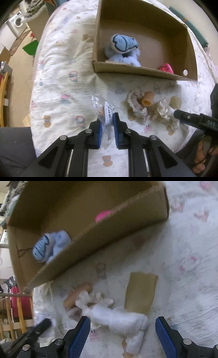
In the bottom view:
The z-distance from the camera to the white sock at pixel 120,318 is 107 millimetres.
In this image, the depth of point 67,311 is roughly 177 millimetres.
Point 81,295 lies at roughly 151 millimetres from the camera.
Depth-wise, of point 179,198 and point 48,232, the nearer is point 179,198.
The range from the camera to point 129,265 is 150 millimetres.
The range from the camera to point 214,305 is 70 millimetres.
